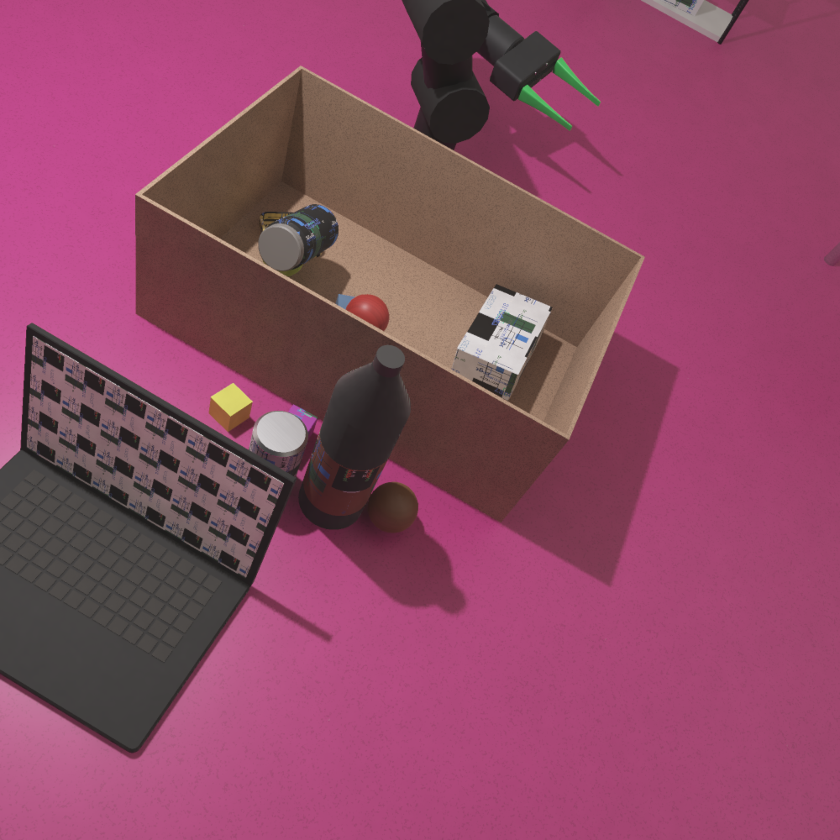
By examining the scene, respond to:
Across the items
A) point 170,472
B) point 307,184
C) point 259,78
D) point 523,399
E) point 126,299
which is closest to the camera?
point 170,472

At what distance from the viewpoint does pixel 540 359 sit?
1.292 meters

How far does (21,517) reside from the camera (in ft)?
2.924

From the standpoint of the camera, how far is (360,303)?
1.109 m

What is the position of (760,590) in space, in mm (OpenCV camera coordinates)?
(509, 254, 1158)

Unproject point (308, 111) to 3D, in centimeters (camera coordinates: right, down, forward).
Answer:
(-17.7, -49.0, 123.0)

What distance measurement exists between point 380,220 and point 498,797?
0.900 metres

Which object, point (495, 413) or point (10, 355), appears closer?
point (495, 413)

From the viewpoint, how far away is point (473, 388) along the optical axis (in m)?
0.927

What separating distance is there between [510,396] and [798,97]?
1.595 m

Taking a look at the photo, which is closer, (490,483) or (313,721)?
(313,721)

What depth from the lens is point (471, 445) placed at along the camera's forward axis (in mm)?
1002

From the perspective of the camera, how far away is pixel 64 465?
0.923 meters

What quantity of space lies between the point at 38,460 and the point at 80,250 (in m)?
0.368

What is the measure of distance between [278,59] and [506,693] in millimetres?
1282

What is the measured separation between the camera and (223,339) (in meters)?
1.067

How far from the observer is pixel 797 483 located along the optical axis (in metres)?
1.308
